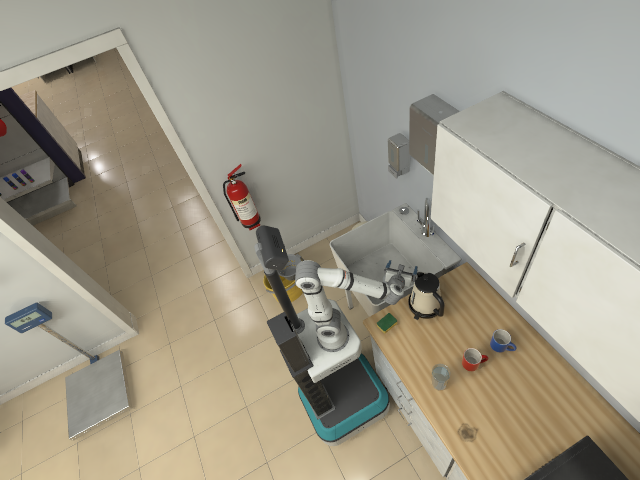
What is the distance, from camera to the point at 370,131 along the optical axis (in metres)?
2.616

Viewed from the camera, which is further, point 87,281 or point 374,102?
point 87,281

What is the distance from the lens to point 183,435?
276.8cm

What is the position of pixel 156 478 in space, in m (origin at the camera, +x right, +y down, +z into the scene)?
(-1.092, 1.593, 2.623)

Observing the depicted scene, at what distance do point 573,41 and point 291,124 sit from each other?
1849 millimetres

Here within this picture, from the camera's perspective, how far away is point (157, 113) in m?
2.223

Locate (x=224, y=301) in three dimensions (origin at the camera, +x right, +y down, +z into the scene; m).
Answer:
(-0.831, 0.535, 3.418)

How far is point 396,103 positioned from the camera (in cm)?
214.3

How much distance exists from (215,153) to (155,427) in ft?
6.573

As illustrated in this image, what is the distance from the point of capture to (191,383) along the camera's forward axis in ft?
9.842

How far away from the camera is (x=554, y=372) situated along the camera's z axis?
1.799 m

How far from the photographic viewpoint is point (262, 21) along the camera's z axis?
217.5 centimetres

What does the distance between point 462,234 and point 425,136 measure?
509 millimetres

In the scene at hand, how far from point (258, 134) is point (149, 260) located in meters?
1.994

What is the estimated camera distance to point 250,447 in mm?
2645

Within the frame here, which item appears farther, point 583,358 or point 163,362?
point 163,362

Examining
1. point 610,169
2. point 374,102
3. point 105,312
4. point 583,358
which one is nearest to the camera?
point 610,169

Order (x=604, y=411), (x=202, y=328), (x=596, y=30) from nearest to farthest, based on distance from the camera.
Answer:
1. (x=596, y=30)
2. (x=604, y=411)
3. (x=202, y=328)

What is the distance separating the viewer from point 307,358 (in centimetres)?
185.5

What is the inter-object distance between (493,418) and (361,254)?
1321 millimetres

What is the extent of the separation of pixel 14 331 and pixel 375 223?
2.640 m

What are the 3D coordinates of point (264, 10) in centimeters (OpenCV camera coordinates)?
(-30.3, -125.2, 214.3)

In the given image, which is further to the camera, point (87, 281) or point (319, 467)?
point (87, 281)
